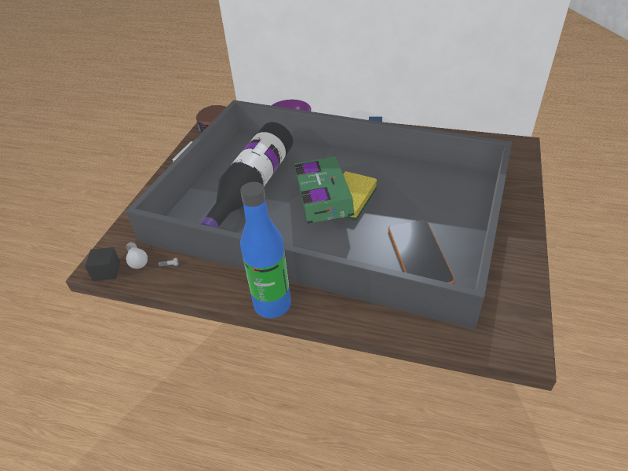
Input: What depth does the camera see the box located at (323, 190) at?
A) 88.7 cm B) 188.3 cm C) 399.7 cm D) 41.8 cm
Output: A
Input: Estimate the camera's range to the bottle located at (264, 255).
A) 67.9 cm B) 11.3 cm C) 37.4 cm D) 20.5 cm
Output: A
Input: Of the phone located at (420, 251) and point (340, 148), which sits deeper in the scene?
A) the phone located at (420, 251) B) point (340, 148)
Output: B
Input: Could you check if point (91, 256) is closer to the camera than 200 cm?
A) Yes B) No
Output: A
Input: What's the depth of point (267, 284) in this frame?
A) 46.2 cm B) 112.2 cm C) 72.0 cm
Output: C
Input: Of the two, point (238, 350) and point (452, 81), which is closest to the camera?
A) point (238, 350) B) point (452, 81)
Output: B
